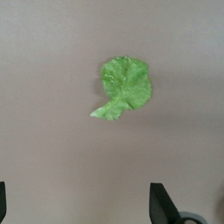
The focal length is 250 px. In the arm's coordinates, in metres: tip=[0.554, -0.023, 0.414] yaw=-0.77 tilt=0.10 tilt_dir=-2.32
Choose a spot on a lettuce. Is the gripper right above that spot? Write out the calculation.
Lettuce: pixel (126, 87)
Where the gripper would land: (88, 97)
Gap right in the image ≈ 0.089 m
Gap up in the image ≈ 0.023 m
Image right, in the arm's axes = (cos(yaw), sin(yaw)) = (cos(-0.77), sin(-0.77)) = (0.718, -0.696)
Image up, in the arm's axes = (-sin(yaw), cos(yaw)) = (0.696, 0.718)
Move = gap right × image right + gap up × image up = 0.089 × (0.718, -0.696) + 0.023 × (0.696, 0.718) = (0.080, -0.045) m
New position = tip + move = (0.554, -0.023) + (0.080, -0.045) = (0.634, -0.068) m
Length of the move = √(0.080² + (-0.045)²) = 0.092 m
Lined up (within 0.02 m)? 0.092 ≥ 0.02, so no
